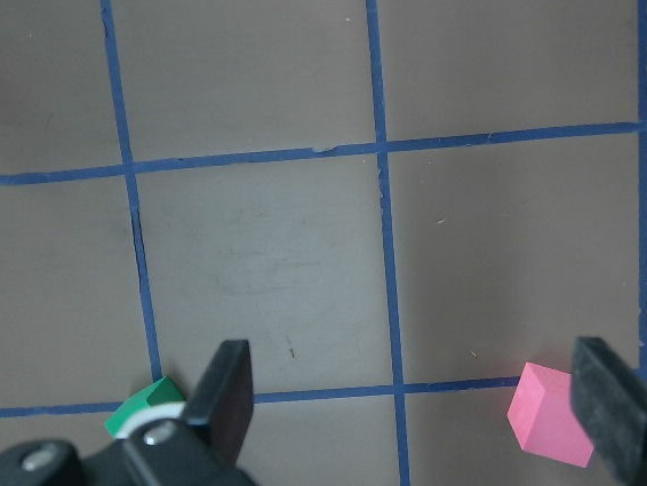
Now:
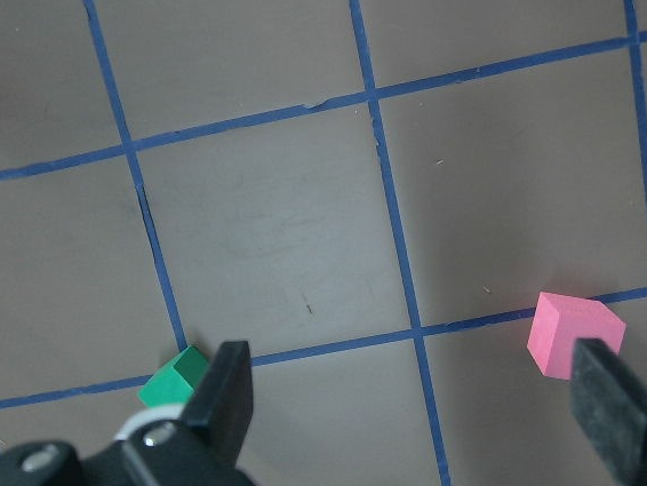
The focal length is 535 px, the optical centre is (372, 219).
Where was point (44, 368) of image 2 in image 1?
[8, 383]
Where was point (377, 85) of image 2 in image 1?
[388, 138]
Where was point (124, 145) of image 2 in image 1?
[124, 166]
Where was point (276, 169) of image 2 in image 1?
[276, 209]
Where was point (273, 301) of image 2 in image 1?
[256, 340]
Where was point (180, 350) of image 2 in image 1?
[154, 380]
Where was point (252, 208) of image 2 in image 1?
[246, 245]
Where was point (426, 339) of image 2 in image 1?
[408, 396]
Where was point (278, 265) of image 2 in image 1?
[266, 305]
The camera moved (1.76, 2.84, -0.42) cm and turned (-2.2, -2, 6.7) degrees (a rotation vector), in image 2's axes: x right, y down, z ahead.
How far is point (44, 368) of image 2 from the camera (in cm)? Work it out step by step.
Match in image 1: (8, 383)
Lens distortion: small
Corrected for the turn = (8, 383) rotated by (2.2, 2, -6.7) degrees = (58, 396)
Parallax in y = 396 - 368 = 28 px
Pixels from centre = 396 - 219 = 177 px
Depth = (focal length * move down - pixels from centre * move ahead) / parallax = (535 * 2.84 - 177 * (-0.42)) / 28 = (1519.4 - (-74.34)) / 28 = 1593.74 / 28 = 56.9 cm
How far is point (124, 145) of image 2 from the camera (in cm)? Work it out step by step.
Match in image 1: (124, 166)
Lens distortion: small
Corrected for the turn = (124, 166) rotated by (2.2, 2, -6.7) degrees = (140, 174)
Parallax in y = 174 - 145 = 29 px
Pixels from centre = 174 - 219 = -45 px
Depth = (focal length * move down - pixels from centre * move ahead) / parallax = (535 * 2.84 - (-45) * (-0.42)) / 29 = (1519.4 - 18.9) / 29 = 1500.5 / 29 = 51.7 cm
